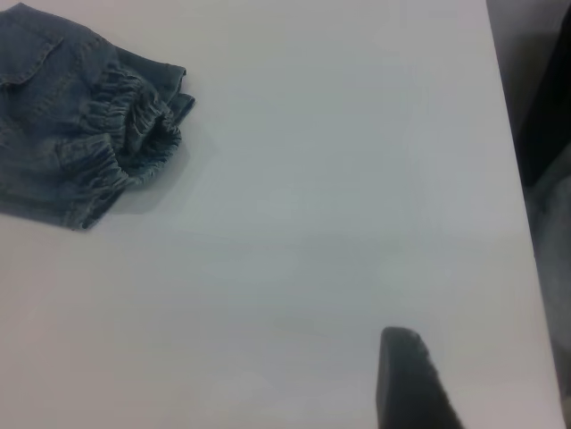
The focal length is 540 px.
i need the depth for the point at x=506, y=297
~42.9 cm
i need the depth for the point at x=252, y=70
~57.1 cm
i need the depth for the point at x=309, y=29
~60.2 cm
